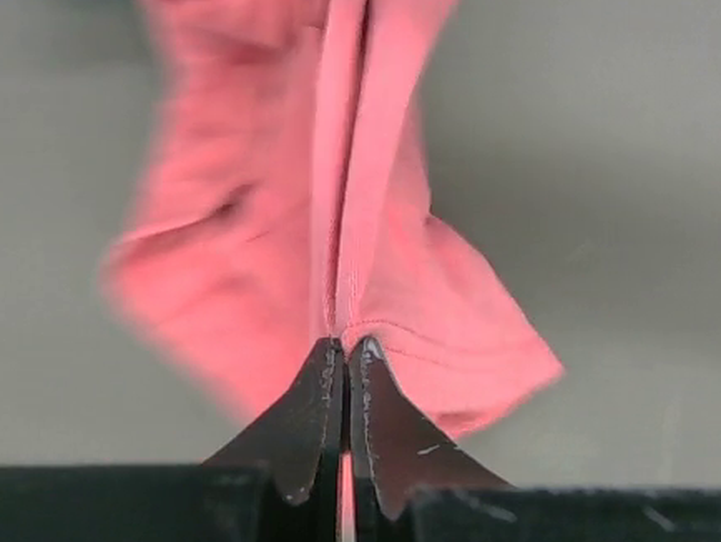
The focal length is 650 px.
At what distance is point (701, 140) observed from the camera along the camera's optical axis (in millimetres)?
372

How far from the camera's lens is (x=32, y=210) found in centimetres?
45.4

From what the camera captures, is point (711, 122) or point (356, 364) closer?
point (356, 364)

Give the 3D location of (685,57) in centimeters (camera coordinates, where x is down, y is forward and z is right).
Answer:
(-12.5, 38.2, 19.0)

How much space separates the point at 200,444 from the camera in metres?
0.40

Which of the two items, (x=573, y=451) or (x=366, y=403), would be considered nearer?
(x=366, y=403)

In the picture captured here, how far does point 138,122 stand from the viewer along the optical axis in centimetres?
44.9

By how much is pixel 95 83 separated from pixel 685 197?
1.303 feet

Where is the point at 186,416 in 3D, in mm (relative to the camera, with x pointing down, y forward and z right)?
(91, 405, -109)

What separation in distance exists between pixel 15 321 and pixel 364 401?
0.41 m

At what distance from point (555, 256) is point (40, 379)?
343mm

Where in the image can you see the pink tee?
(303, 172)

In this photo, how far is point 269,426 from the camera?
0.306 feet

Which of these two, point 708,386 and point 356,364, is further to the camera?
point 708,386

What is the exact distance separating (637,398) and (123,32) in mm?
418

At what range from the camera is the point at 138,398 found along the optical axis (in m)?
0.41

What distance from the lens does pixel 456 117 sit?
402 millimetres

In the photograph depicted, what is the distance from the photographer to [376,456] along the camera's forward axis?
8.2cm
